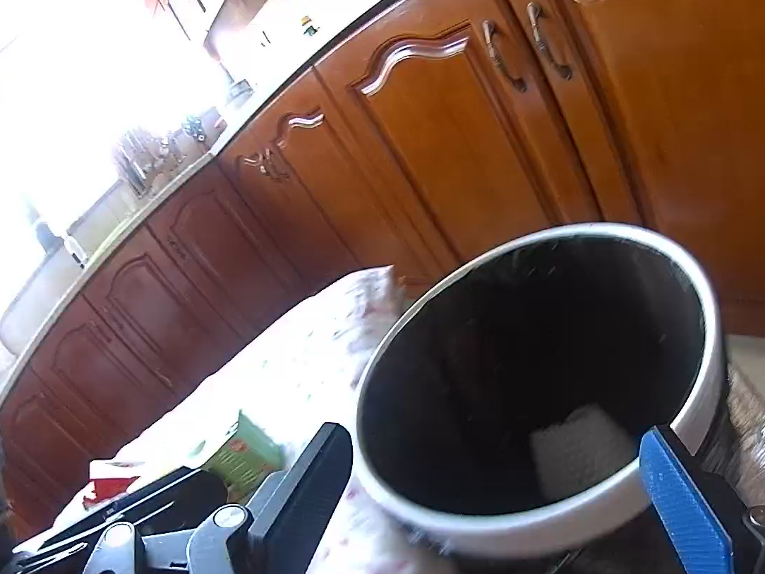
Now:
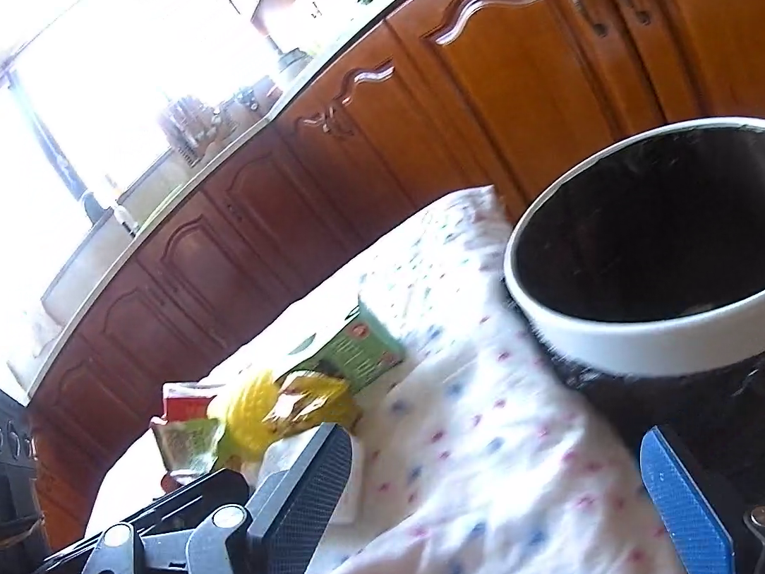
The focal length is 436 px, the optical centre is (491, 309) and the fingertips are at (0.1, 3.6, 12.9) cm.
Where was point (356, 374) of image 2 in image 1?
[242, 481]
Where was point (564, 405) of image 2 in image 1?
[398, 554]
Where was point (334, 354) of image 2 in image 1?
[220, 465]
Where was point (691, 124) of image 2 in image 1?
[572, 232]
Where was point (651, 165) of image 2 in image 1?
[527, 275]
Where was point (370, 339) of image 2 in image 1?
[249, 453]
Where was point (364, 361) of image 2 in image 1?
[247, 471]
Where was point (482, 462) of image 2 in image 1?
out of view
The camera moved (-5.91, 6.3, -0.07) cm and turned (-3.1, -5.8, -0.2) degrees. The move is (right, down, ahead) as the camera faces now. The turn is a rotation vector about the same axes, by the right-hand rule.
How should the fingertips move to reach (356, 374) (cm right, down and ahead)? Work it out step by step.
Match in image 1: (242, 481)
Lens distortion: too large to triangulate
Depth by eye ≈ 27.6 cm
Right of the camera ≈ -8.9 cm
Down from the camera ≈ 4.3 cm
From the fingertips = (right, down, depth) - fingertips = (-8.9, 4.3, 27.6) - (0.1, 3.6, 12.9) = (-9.0, 0.7, 14.7) cm
Between the fingers? no
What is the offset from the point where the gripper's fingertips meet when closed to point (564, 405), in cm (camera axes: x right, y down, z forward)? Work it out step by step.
Match in image 1: (398, 554)
Lens distortion: too large to triangulate
Depth by eye ≈ 19.0 cm
Right of the camera ≈ 3.3 cm
Down from the camera ≈ 4.3 cm
From the fingertips = (right, down, depth) - fingertips = (3.3, 4.3, 19.0) - (0.1, 3.6, 12.9) = (3.2, 0.7, 6.1) cm
Between the fingers? no
